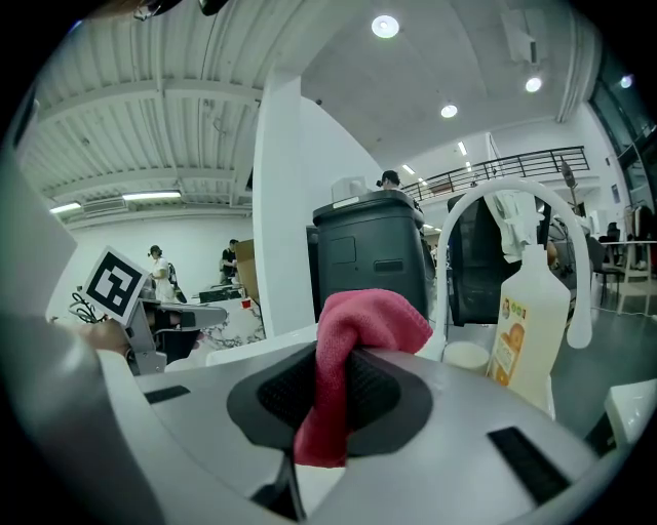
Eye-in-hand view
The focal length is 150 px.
the pink cloth at (353, 337)–the surface at (193, 236) distance: 4.2 m.
the surface at (195, 285) z-depth: 2.8 m.
closer to viewer the pink cloth at (353, 337) vs the surface at (347, 144): The pink cloth at (353, 337).
estimated depth of the surface at (230, 320): 0.9 m.
lens-to-surface at (409, 332) distance: 0.1 m.
viewer distance to the surface at (193, 236): 2.8 m.
